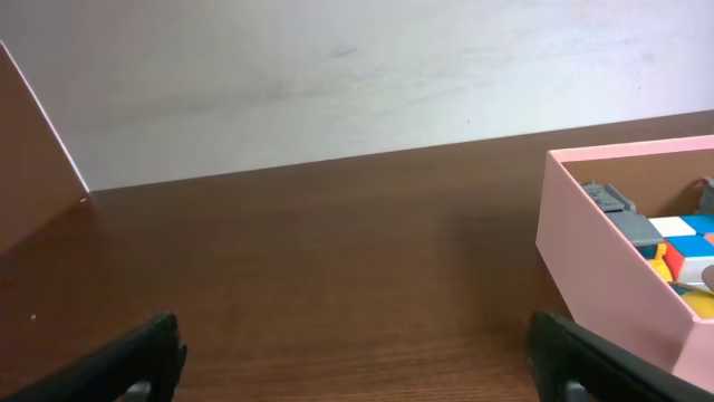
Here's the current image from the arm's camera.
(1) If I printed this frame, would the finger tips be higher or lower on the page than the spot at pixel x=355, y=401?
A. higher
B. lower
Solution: A. higher
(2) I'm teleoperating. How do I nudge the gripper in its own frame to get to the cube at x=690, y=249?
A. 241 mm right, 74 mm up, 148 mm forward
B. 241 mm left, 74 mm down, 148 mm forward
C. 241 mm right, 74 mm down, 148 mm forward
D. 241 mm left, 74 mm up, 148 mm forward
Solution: C. 241 mm right, 74 mm down, 148 mm forward
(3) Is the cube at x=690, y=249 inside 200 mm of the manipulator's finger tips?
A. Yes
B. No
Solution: B. No
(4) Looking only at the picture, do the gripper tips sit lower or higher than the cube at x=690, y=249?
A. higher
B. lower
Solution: B. lower
